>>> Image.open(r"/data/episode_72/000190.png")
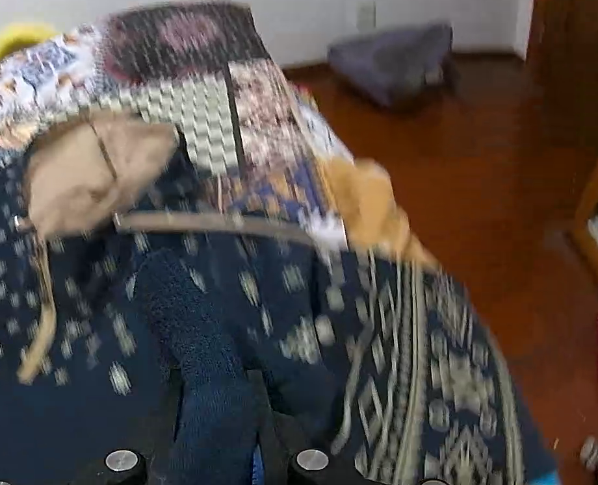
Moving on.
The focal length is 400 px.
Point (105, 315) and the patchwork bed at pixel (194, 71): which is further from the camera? patchwork bed at pixel (194, 71)
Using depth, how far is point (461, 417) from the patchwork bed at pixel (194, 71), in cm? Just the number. 52.7
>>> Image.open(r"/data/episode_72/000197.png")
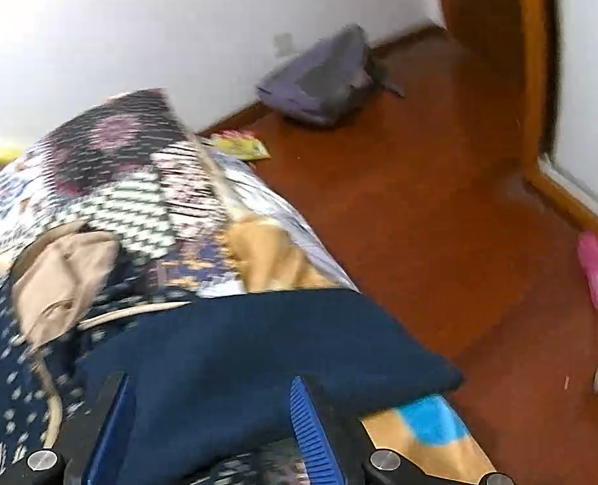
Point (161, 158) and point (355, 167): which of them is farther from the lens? point (355, 167)
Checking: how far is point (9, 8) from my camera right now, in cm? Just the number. 89.5
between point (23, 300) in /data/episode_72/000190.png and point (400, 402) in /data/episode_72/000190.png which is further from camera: point (23, 300) in /data/episode_72/000190.png
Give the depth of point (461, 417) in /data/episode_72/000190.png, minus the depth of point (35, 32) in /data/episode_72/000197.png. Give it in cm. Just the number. -81.9
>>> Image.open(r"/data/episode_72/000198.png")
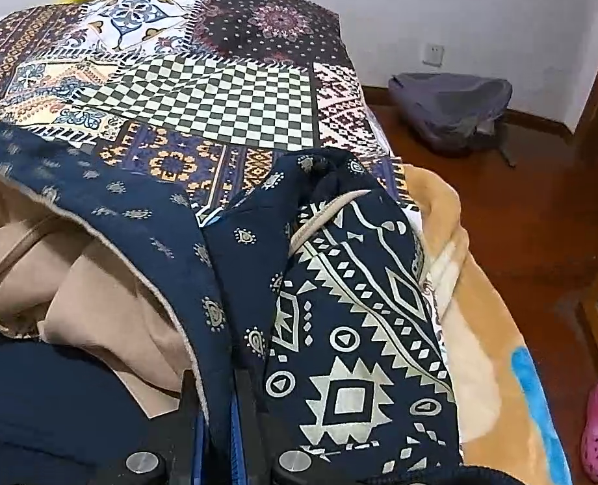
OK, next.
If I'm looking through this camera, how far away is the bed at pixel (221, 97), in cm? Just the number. 46.7
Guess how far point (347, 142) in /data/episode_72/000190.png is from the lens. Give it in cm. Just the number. 123.3
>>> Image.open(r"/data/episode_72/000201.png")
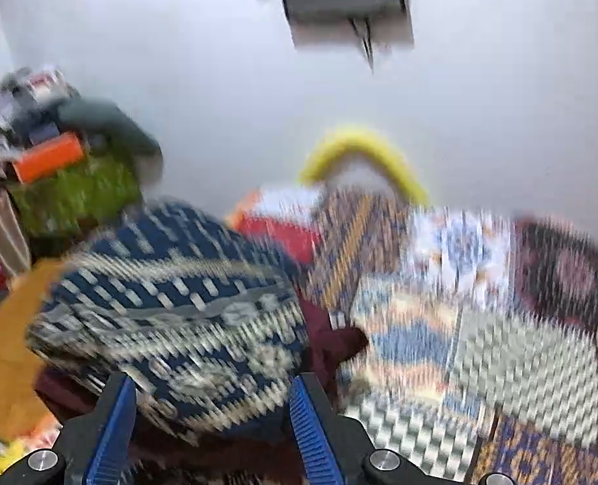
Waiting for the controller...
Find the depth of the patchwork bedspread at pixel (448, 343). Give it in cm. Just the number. 51.4
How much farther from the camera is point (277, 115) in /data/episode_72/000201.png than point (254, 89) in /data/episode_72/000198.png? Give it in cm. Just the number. 97.2
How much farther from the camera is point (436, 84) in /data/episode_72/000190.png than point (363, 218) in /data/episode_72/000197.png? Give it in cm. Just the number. 17.8
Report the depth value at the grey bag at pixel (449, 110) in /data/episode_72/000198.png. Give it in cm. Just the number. 124.5
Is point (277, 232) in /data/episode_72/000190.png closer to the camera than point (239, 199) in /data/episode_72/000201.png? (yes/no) yes
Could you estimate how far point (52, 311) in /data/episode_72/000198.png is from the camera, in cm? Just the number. 13.8
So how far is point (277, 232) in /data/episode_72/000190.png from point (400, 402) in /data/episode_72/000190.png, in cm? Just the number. 11.2
